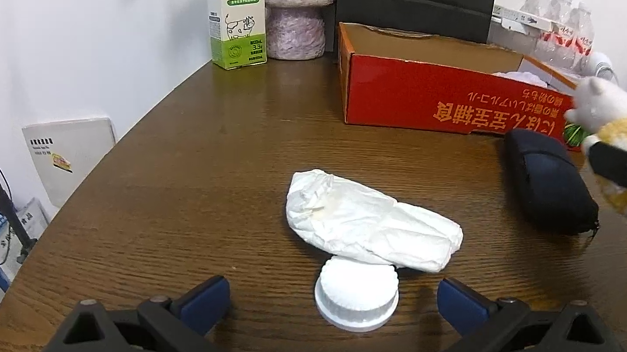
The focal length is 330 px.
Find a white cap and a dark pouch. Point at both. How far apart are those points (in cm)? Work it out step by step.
White cap: at (356, 298), depth ≈ 14.0 cm
Dark pouch: at (549, 184), depth ≈ 20.6 cm
Gap in the image plane ≈ 16.2 cm
Depth gap = 20.6 − 14.0 = 6.6 cm
Straight-line distance = √(gap in the image plane² + depth gap²) = √(16.2² + 6.6²) = 17.5 cm
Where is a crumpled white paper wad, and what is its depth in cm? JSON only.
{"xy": [371, 221], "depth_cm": 17.1}
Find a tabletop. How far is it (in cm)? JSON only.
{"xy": [169, 180], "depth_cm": 22.7}
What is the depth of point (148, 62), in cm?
59.1
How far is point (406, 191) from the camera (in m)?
0.235
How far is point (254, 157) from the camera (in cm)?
25.8
